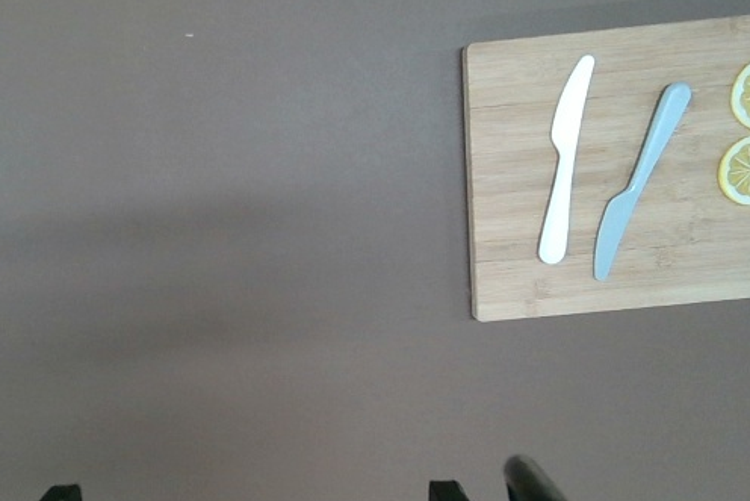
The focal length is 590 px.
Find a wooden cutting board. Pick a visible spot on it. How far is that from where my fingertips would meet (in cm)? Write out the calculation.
Where the fingertips would meet: at (255, 491), depth ≈ 16.4 cm
Wooden cutting board: at (694, 245), depth ≈ 50.9 cm
Forward = object depth − fingertip depth = 50.9 − 16.4 = 34.5 cm
Right of the fingertips ≈ 36.3 cm
Down from the fingertips ≈ -8.8 cm
Distance = √(forward² + right² + down²) = √(34.5² + 36.3² + (-8.8)²) = 50.8 cm
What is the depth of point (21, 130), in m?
0.51
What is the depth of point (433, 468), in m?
0.56
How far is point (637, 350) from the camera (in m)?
0.54
